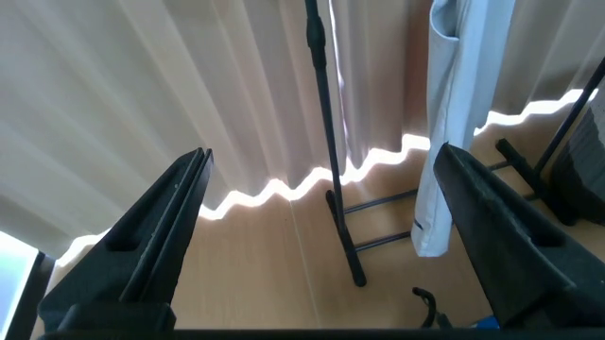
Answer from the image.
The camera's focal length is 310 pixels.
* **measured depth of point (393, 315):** 37.7 inches.
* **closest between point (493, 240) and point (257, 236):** Point (493, 240).
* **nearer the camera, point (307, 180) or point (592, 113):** Point (592, 113).
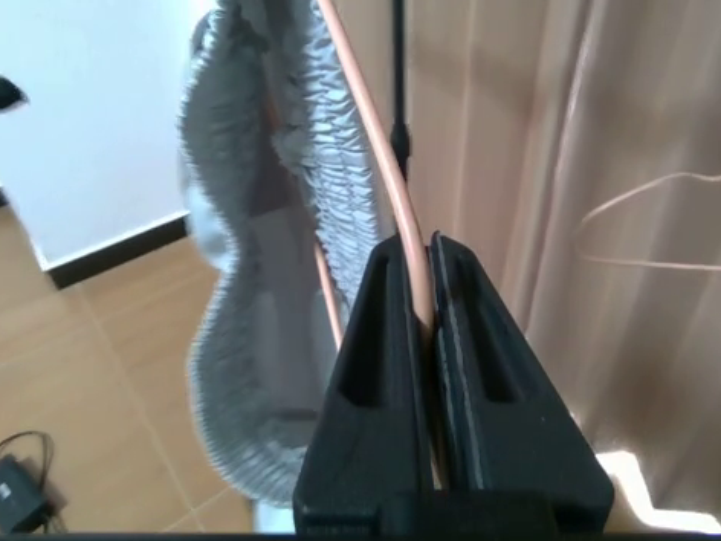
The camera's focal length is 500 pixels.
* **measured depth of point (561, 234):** 34.0 inches.
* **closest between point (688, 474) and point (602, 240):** Point (602, 240).
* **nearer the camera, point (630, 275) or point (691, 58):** Point (691, 58).
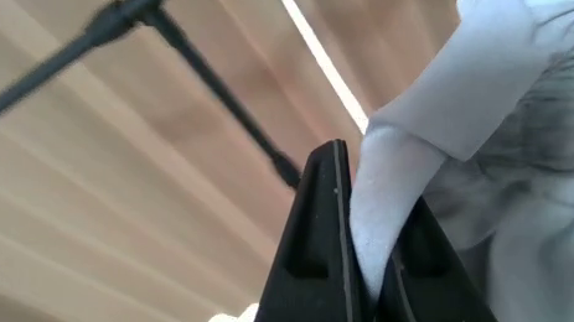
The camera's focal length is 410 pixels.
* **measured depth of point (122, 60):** 30.8 inches.
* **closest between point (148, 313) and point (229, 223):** Point (229, 223).
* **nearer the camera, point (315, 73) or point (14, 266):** Point (315, 73).
